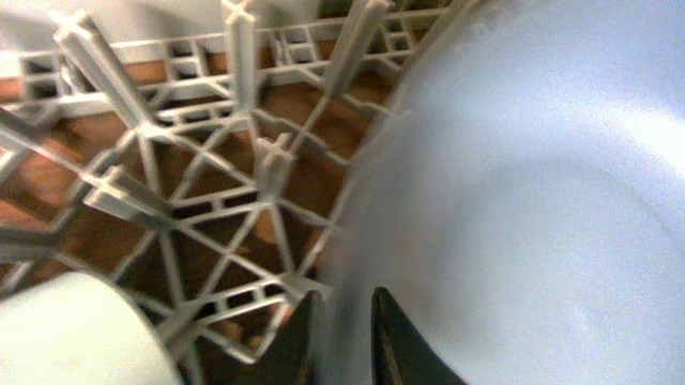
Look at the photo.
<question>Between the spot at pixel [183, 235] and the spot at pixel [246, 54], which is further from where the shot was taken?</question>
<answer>spot at pixel [183, 235]</answer>
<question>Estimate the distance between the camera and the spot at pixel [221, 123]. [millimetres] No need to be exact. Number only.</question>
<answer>190</answer>
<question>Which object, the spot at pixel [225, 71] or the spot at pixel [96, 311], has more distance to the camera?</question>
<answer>spot at pixel [225, 71]</answer>
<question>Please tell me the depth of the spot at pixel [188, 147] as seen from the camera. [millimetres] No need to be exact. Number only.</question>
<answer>184</answer>
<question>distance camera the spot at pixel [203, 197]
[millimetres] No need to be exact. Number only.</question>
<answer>183</answer>
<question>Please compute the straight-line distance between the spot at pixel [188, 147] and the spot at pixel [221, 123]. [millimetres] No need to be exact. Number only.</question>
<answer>21</answer>
